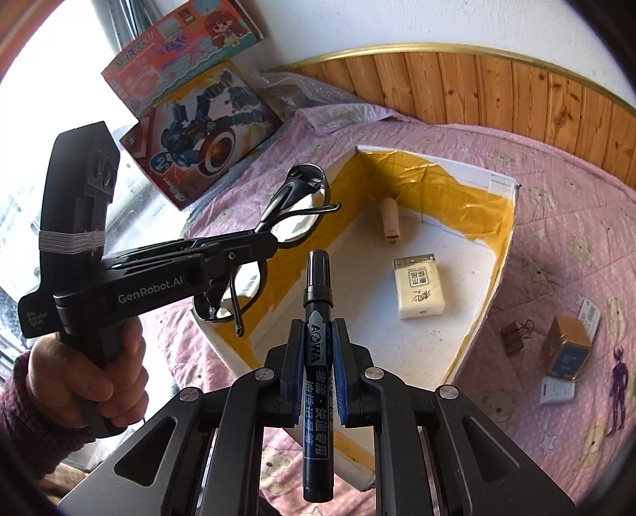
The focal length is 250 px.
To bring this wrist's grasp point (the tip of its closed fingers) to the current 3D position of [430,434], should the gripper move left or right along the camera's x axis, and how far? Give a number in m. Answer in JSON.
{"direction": "right", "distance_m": 0.035}

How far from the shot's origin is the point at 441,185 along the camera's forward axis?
272mm

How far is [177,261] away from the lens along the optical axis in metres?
0.100

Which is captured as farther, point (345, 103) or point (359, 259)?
point (345, 103)

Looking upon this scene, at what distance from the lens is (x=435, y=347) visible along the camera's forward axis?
0.777 ft

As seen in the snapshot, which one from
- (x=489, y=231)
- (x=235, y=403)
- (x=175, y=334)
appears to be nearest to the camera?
(x=235, y=403)

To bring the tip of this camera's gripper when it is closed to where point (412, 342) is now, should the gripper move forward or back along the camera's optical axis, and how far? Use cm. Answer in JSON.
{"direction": "forward", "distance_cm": 12.1}

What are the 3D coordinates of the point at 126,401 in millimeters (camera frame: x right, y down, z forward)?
(-129, 95, 110)

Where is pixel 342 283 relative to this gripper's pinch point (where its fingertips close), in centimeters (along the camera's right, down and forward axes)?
(3.7, -0.9, 20.3)

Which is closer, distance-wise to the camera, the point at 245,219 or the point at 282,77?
the point at 245,219

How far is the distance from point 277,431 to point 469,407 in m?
0.248

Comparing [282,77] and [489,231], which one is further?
[282,77]

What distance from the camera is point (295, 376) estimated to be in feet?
0.262

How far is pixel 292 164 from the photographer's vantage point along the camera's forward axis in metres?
0.567

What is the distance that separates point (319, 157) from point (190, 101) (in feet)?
1.505

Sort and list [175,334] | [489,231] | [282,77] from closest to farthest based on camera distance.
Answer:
1. [489,231]
2. [175,334]
3. [282,77]

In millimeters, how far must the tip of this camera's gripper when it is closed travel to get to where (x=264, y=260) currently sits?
75

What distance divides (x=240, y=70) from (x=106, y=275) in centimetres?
84.2

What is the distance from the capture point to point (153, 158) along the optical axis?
0.558 m

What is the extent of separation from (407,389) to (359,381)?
0.017 m

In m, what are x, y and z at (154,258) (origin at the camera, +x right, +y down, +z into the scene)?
(-0.084, -0.002, 0.108)

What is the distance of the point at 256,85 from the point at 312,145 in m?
0.329

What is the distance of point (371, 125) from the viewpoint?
1.934ft

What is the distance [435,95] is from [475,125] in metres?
0.127

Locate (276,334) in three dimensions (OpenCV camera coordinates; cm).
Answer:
(-5.2, 9.6, 31.5)

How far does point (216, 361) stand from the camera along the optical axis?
1.019 feet

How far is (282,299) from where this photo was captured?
1.063 ft
